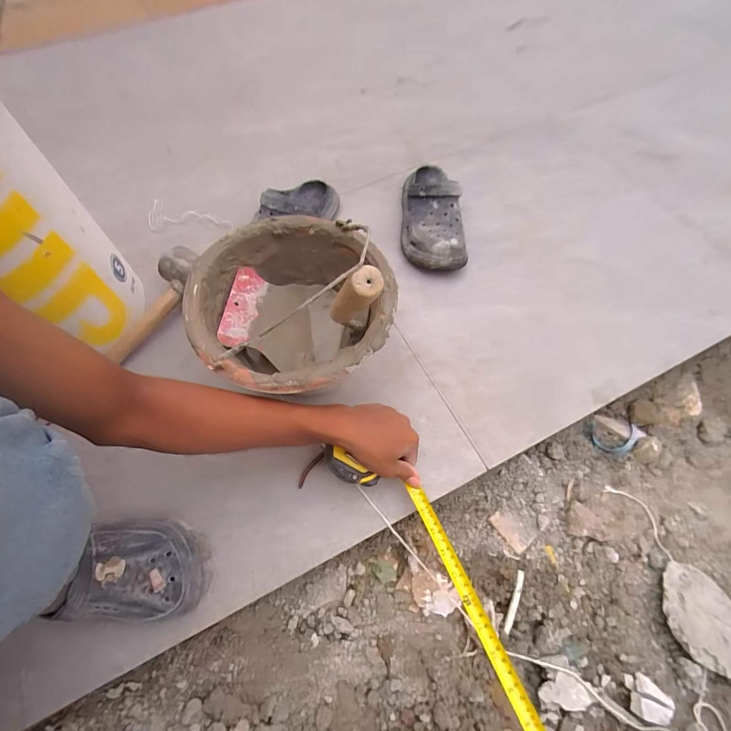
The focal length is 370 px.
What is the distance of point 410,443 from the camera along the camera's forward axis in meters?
0.430

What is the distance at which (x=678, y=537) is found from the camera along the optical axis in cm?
49.3

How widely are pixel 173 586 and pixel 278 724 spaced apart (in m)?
0.198

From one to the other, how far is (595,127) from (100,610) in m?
1.149

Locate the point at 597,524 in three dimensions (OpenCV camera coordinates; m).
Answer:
(0.317, 0.218, 0.500)

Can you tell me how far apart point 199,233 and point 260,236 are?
26.9cm

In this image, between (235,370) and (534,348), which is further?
(534,348)

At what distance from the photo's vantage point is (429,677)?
0.428 metres

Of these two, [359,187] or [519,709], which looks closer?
[519,709]

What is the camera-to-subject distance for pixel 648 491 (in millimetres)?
517

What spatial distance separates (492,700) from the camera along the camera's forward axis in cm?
42.6

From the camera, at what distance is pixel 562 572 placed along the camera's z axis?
480 mm

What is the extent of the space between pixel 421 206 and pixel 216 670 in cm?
71.3

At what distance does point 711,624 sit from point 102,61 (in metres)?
1.633

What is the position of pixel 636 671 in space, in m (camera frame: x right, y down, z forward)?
(0.316, 0.357, 0.425)

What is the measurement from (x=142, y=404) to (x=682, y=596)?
0.655 meters

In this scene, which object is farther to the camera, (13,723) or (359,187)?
(359,187)

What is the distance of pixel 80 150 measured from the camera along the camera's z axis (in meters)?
0.873

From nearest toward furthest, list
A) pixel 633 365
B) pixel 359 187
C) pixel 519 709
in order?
pixel 519 709 < pixel 633 365 < pixel 359 187

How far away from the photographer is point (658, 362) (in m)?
0.548

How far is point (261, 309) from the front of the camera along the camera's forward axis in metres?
0.490

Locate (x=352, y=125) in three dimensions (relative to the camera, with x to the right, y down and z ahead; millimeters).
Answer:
(-29, -540, 822)

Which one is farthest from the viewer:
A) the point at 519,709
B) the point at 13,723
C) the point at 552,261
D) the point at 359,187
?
the point at 359,187
